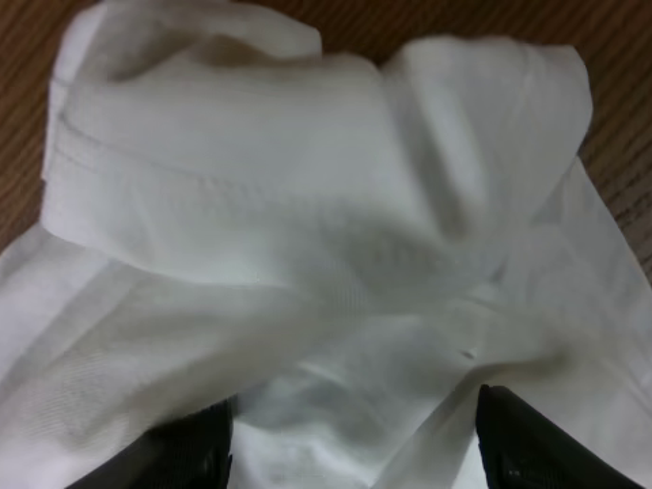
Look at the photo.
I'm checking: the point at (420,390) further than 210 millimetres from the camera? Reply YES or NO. NO
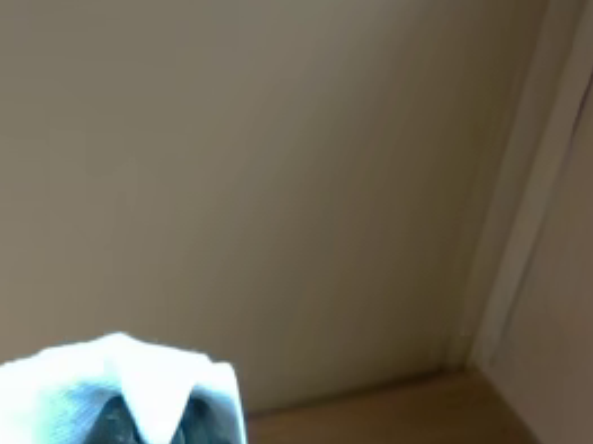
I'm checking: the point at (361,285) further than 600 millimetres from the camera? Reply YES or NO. YES
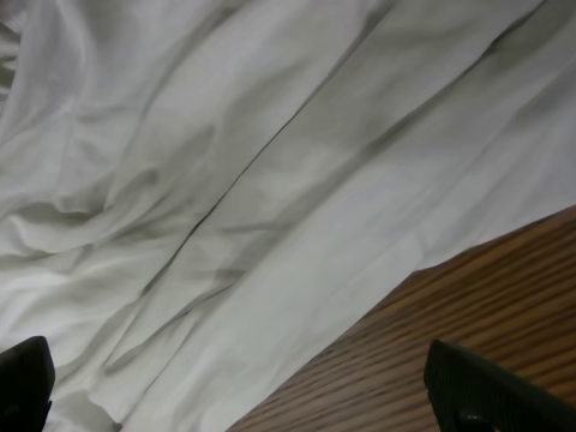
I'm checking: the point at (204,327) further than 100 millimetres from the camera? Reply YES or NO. YES
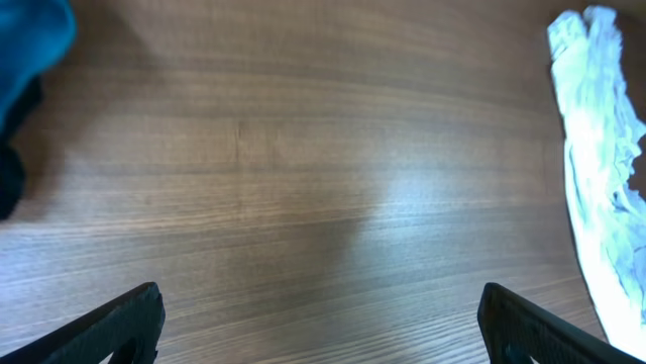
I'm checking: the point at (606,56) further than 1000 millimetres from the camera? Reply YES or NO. NO
